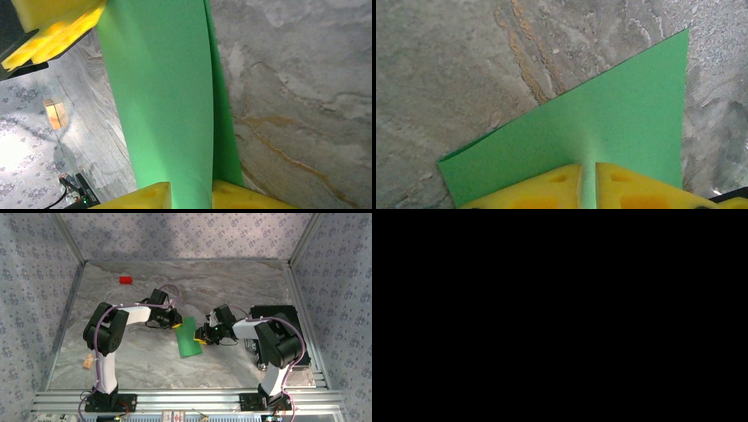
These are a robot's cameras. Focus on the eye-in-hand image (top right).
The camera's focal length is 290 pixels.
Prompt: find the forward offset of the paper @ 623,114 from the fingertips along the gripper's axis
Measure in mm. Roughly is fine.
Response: ~16 millimetres

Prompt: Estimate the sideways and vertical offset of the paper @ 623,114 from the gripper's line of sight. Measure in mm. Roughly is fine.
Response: Right: 13 millimetres / up: 14 millimetres

